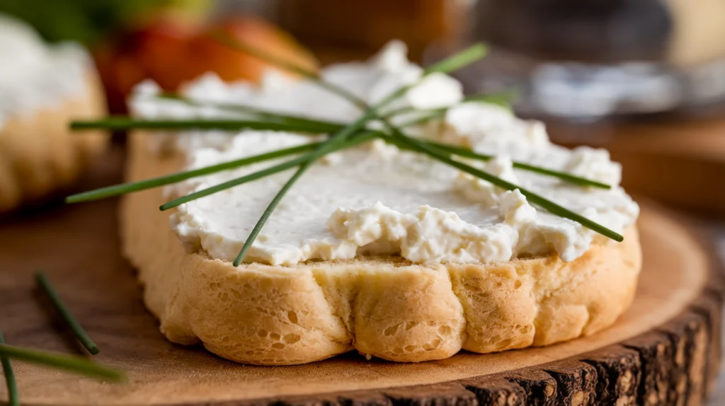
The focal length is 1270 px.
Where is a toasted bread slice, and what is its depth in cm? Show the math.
Position in the image: (363, 295)
Opposite edges: (139, 274), (621, 313)
Apparent size = √((621 − 139)² + (313 − 274)²) = 484 px
True size ≈ 7.6 cm
Distance from the camera = focal length × true size / apparent size = 1270 × 7.6 / 484 = 19.9 cm
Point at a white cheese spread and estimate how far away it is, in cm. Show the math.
Position in the image: (385, 177)
Opposite edges: (160, 144), (635, 206)
Apparent size = √((635 − 160)² + (206 − 144)²) = 479 px
True size ≈ 8.1 cm
Distance from the camera = focal length × true size / apparent size = 1270 × 8.1 / 479 = 21.5 cm
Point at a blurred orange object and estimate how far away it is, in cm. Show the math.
Position in the image: (191, 56)
Opposite edges: (98, 66), (298, 42)
Apparent size = √((298 − 98)² + (66 − 42)²) = 201 px
True size ≈ 5.5 cm
Distance from the camera = focal length × true size / apparent size = 1270 × 5.5 / 201 = 34.8 cm
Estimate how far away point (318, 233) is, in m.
0.202
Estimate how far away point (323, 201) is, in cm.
21.4
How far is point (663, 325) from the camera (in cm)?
21.4
